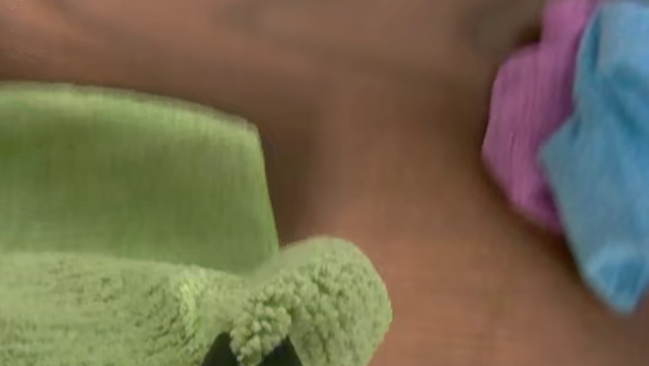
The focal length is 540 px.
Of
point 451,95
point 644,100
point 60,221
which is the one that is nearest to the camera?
point 60,221

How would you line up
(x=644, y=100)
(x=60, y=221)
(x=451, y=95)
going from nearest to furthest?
(x=60, y=221) < (x=644, y=100) < (x=451, y=95)

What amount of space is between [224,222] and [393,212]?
0.092m

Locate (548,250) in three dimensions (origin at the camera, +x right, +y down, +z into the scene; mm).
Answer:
(118, 36, 306)

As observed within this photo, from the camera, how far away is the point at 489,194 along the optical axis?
30.5 cm

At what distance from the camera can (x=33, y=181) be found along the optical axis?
0.824 feet

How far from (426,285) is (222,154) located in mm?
126

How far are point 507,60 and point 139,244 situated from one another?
0.227 meters

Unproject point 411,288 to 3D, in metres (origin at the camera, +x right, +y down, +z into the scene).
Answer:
(0.044, 0.055, 0.288)

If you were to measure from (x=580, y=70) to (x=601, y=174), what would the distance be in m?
0.052

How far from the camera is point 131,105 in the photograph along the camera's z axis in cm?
26.6

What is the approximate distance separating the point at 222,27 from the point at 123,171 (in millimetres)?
99

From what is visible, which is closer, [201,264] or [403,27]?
[201,264]

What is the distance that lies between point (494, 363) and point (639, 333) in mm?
81

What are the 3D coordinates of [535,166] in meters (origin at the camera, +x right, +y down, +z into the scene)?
(0.105, -0.008, 0.288)

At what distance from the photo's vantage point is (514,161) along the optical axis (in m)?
0.292

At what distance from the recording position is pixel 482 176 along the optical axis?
0.306 metres

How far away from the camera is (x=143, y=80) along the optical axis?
280mm

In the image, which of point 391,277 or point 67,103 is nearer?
point 67,103

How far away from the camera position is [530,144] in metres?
0.292

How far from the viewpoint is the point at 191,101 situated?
11.15 inches

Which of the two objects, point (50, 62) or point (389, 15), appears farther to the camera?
point (389, 15)

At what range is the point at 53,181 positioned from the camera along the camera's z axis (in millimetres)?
252
